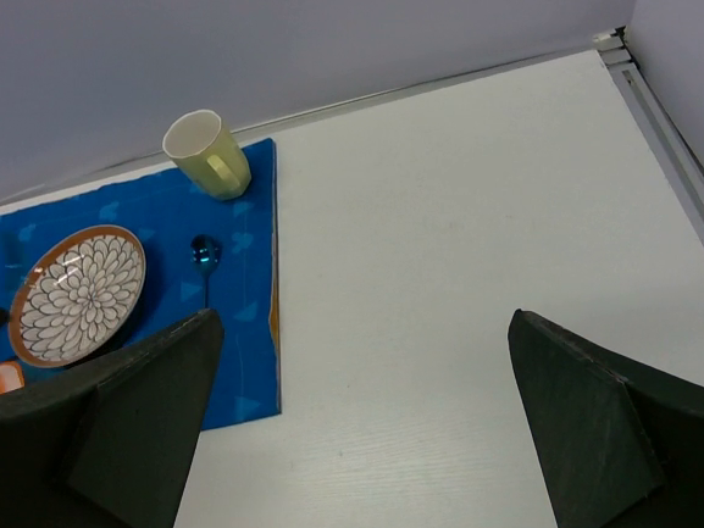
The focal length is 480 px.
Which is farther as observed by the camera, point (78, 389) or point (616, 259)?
point (616, 259)

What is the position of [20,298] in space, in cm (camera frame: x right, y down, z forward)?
(-45.9, 4.7, 66.8)

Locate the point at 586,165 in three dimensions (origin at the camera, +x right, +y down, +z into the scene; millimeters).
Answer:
(279, -118, 561)

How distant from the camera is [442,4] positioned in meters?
0.61

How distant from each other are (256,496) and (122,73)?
576 millimetres

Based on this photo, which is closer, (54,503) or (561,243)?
(54,503)

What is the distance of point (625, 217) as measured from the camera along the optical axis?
51.6 cm

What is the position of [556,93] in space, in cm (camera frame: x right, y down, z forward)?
(27.3, -22.8, 62.5)

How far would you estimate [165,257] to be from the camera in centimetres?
66.9

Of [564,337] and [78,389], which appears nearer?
[78,389]

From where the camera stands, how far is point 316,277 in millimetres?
589

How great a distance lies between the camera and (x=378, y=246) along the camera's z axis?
0.58 m

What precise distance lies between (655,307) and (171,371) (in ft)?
1.60

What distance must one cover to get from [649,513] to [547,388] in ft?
0.14

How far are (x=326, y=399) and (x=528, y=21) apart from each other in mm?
559

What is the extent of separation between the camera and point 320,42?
2.118ft

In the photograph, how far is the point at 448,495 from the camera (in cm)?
43.8

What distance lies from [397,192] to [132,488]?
1.796 ft

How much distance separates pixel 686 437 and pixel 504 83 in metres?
0.68

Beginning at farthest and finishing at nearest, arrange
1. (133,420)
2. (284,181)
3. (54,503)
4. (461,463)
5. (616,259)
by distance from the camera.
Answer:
(284,181), (616,259), (461,463), (133,420), (54,503)

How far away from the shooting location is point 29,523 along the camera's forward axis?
71mm

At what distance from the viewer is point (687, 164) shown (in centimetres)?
54.2

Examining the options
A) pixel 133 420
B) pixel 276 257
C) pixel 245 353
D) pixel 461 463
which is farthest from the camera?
pixel 276 257
